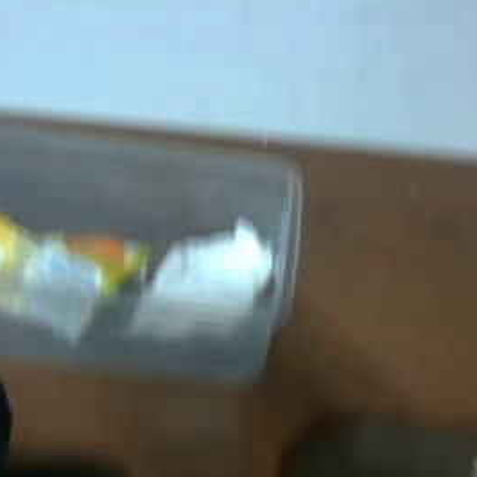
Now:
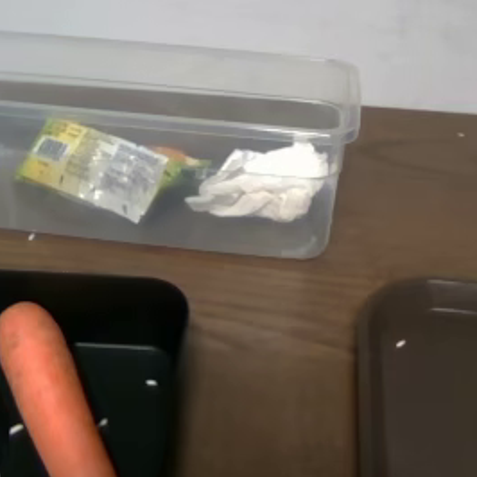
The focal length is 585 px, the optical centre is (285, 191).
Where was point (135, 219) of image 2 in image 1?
[71, 341]
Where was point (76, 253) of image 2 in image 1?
[11, 376]
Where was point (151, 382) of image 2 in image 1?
out of view
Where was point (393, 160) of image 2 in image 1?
[341, 227]
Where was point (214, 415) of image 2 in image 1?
out of view
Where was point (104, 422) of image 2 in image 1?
out of view
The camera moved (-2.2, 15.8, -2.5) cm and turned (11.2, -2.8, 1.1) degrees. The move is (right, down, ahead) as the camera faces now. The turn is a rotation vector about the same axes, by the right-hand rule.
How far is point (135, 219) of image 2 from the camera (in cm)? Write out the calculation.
Match in image 1: (71, 341)
Lens distortion: small
With the camera's turn undone = (71, 341) rotated by (-11.2, 2.8, -1.1) degrees = (93, 471)
Shift in y = 471 - 219 = 252 px
Pixels from centre = 471 - 191 = 280 px
Depth = (focal length * move down - pixels from centre * move ahead) / shift = (585 * 15.8 - 280 * (-2.5)) / 252 = (9243 - (-700)) / 252 = 9943 / 252 = 39.5 cm
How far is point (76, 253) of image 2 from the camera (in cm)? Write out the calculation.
Match in image 1: (11, 376)
Lens distortion: small
With the camera's turn undone = (11, 376) rotated by (-11.2, 2.8, -1.1) degrees = (28, 511)
Shift in y = 511 - 253 = 258 px
Pixels from centre = 511 - 191 = 320 px
Depth = (focal length * move down - pixels from centre * move ahead) / shift = (585 * 15.8 - 320 * (-2.5)) / 258 = (9243 - (-800)) / 258 = 10043 / 258 = 38.9 cm
